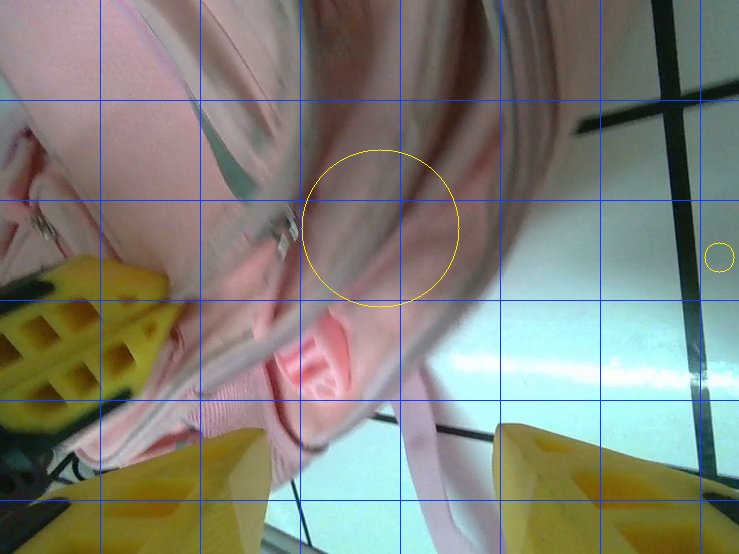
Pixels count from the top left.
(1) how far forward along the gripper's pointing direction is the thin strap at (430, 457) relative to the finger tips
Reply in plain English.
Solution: For the fingertips to be even with the thin strap at (430, 457), the arm must advance 6.8 centimeters.
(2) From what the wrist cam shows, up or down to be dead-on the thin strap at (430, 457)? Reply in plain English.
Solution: In image space, the end effector points at the thin strap at (430, 457) after moving down.
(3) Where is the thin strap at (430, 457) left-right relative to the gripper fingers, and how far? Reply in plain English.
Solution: The left-right offset of the thin strap at (430, 457) with respect to the end effector is 2.3 centimeters right.
